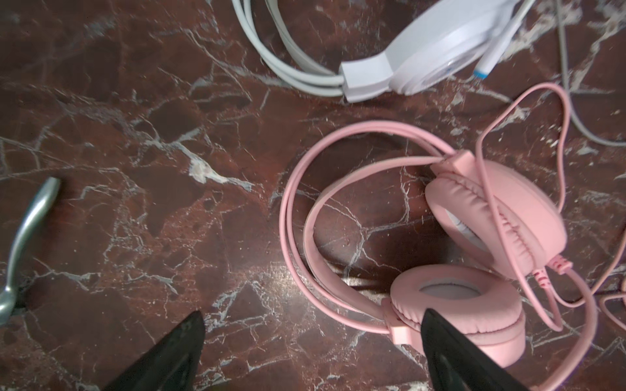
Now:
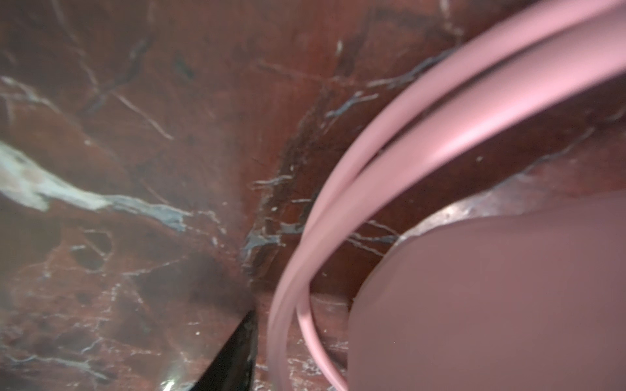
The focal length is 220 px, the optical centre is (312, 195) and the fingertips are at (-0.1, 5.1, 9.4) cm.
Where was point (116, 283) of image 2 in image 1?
[215, 217]
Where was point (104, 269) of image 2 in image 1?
[213, 210]
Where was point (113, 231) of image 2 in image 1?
[224, 191]
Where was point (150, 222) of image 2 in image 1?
[239, 188]
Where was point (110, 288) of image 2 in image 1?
[211, 220]
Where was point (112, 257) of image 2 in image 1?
[219, 204]
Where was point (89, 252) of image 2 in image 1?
[211, 201]
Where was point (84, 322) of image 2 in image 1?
[188, 243]
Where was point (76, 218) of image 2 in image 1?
[213, 186]
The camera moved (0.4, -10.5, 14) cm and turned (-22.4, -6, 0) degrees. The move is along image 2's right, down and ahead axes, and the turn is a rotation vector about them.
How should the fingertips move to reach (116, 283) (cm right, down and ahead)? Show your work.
Same point in image 1: (215, 217)
Lens distortion: small
Without the rotation = (215, 217) rotated by (22.4, 6, 0) degrees = (239, 130)
Parallax in y = 130 − 283 = -153 px
Pixels from centre = 130 − 195 = -65 px
Depth = (focal length × move down − pixels from centre × move ahead) / parallax = (220 × (-10.5) − (-65) × 14) / (-153) = (-2310 − (-910)) / (-153) = -1400 / (-153) = 9.2 cm
Right of the camera ≈ -8.2 cm
Down from the camera ≈ 3.4 cm
Offset = (right, down, depth) − fingertips = (-8.2, 3.4, 9.2) − (-0.1, 5.1, 9.4) = (-8.1, -1.7, -0.2) cm
If I closed now, would that point be between the fingertips? no
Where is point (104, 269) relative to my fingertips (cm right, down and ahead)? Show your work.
Same point in image 1: (213, 210)
Lens distortion: small
Without the rotation = (213, 210) rotated by (22.4, 6, 0) degrees = (236, 123)
Parallax in y = 123 − 269 = -146 px
Pixels from centre = 123 − 195 = -72 px
Depth = (focal length × move down − pixels from centre × move ahead) / parallax = (220 × (-10.5) − (-72) × 14) / (-146) = (-2310 − (-1008)) / (-146) = -1302 / (-146) = 8.9 cm
Right of the camera ≈ -8.5 cm
Down from the camera ≈ 2.8 cm
Offset = (right, down, depth) − fingertips = (-8.5, 2.8, 8.9) − (-0.1, 5.1, 9.4) = (-8.4, -2.3, -0.5) cm
If I closed now, would that point be between the fingertips? no
